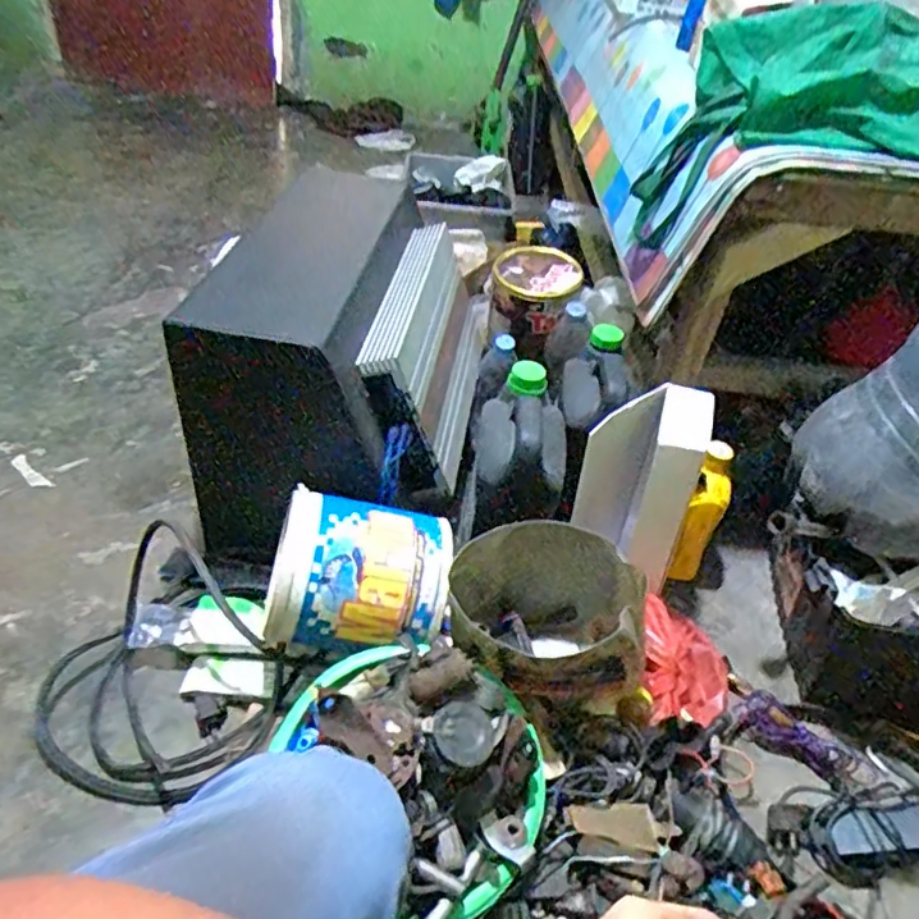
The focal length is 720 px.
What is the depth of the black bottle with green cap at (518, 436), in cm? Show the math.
Edges: (519, 360), (518, 521)
Real size ≈ 20.7 cm
Apparent size = √((519 - 518)² + (521 - 360)²) = 161 px
Depth = focal length × real size / apparent size = 720 × 20.7 / 161 = 92.6 cm
